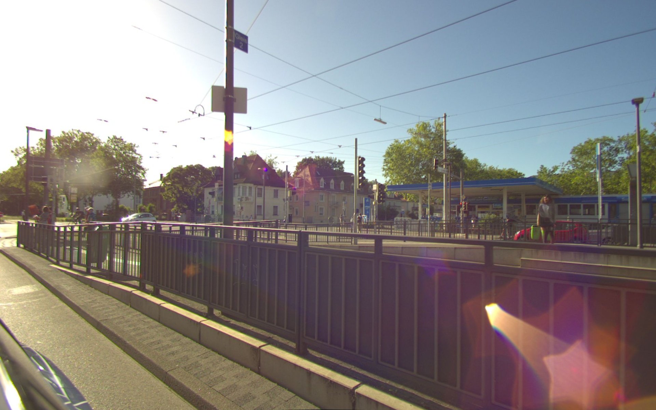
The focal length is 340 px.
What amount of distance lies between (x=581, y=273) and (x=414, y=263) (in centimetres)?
428

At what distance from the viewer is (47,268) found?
8.22 metres

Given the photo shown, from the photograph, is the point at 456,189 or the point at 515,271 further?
the point at 456,189

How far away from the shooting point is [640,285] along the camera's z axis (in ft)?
23.9

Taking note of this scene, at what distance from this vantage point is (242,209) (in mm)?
62863

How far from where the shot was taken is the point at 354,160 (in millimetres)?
14795

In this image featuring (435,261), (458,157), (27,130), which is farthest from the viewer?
(458,157)

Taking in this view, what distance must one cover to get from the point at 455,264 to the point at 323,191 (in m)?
68.3

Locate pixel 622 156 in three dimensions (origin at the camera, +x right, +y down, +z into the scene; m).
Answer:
(59.29, -9.11, 67.56)

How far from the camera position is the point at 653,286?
7184mm

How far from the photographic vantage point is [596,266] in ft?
29.2

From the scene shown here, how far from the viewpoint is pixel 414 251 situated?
12442 mm

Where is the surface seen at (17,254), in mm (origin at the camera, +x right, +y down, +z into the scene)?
(-9746, 1579, 10879)

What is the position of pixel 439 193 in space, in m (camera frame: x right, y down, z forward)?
(15.24, -1.36, 44.43)

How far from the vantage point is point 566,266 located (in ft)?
30.6

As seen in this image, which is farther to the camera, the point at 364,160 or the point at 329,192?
the point at 329,192

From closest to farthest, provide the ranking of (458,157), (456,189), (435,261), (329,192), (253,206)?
(435,261), (456,189), (458,157), (253,206), (329,192)

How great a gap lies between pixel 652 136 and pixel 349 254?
76073mm

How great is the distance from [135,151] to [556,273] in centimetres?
7929

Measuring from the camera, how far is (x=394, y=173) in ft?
180

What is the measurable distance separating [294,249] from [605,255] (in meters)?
10.4

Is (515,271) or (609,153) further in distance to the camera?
(609,153)

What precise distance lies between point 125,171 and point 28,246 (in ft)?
215
